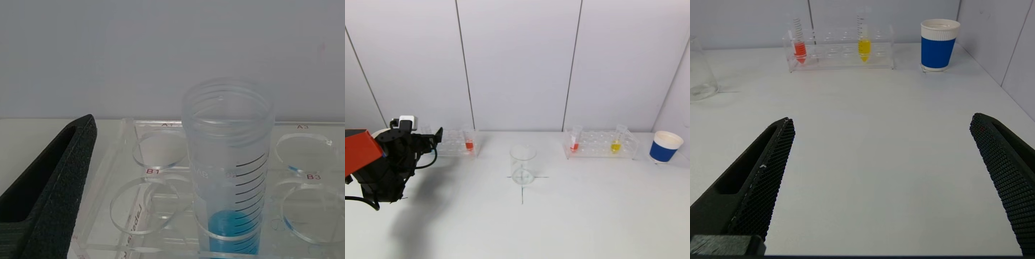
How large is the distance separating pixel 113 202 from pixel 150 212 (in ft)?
0.159

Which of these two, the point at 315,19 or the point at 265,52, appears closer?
the point at 315,19

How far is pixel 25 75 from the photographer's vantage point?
12.57 inches

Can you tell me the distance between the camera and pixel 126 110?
0.327 m

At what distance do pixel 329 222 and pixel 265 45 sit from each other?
0.146 m

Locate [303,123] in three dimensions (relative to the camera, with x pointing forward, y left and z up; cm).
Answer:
(28.8, -12.1, 0.5)

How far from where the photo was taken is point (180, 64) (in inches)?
11.19

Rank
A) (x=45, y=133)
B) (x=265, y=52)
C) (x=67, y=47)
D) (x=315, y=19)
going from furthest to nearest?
1. (x=45, y=133)
2. (x=67, y=47)
3. (x=265, y=52)
4. (x=315, y=19)

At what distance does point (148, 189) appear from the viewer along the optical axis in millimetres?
247

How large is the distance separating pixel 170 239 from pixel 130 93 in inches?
5.94

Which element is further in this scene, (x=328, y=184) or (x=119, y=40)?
(x=119, y=40)

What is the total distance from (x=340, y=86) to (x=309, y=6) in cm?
8.2

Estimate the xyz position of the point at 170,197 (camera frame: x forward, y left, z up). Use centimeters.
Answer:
(24.1, 0.1, -5.1)

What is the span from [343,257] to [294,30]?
0.169 meters

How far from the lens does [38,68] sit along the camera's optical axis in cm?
31.1

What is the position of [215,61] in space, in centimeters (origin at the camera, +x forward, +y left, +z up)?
(27.7, -3.8, 5.9)

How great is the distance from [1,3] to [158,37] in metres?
0.132

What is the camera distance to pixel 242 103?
0.970 feet

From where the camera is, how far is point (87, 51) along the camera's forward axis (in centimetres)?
29.1

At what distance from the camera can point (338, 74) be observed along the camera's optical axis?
268 millimetres

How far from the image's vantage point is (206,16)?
25.3 centimetres

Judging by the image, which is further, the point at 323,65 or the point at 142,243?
the point at 323,65

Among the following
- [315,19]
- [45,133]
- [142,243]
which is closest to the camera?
[142,243]
